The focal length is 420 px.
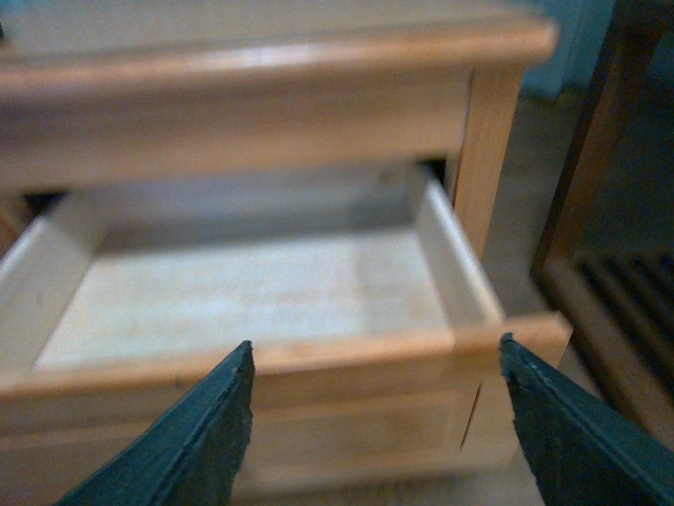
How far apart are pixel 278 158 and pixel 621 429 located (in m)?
0.291

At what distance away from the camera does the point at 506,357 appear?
99 mm

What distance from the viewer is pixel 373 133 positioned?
31.8cm

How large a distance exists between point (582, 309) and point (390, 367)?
60.8 centimetres

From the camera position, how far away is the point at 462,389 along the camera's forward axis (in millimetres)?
221

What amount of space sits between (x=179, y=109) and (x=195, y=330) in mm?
182

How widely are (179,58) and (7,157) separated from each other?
0.518ft

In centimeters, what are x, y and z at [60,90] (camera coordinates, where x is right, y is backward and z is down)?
(-18.0, -27.0, -10.9)

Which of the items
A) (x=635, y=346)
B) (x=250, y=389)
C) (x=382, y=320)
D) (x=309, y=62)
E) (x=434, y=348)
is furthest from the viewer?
(x=635, y=346)

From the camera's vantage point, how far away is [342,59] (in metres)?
0.273

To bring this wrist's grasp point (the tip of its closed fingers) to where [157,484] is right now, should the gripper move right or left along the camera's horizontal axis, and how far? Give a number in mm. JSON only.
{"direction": "left", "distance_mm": 34}

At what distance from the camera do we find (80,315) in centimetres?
37.5

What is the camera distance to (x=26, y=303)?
0.329 m

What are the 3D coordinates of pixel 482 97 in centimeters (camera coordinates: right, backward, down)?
(10.7, -30.8, -11.9)

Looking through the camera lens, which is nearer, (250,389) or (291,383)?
(250,389)

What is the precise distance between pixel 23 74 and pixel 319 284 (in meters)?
0.267

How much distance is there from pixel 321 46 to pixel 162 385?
224 millimetres

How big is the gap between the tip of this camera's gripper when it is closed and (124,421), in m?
0.177

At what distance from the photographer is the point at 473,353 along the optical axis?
0.201 m

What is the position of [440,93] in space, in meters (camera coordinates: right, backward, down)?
(0.075, -0.302, -0.119)

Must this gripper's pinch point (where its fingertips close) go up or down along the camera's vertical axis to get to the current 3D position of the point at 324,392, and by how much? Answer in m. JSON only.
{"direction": "down", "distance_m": 0.045}

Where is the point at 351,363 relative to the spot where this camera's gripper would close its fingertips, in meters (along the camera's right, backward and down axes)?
(-0.001, -0.098, 0.027)

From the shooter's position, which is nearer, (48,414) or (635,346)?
(48,414)

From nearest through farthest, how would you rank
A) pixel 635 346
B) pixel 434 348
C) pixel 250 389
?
pixel 250 389, pixel 434 348, pixel 635 346

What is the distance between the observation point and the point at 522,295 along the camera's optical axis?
79.1cm

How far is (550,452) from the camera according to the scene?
81 millimetres
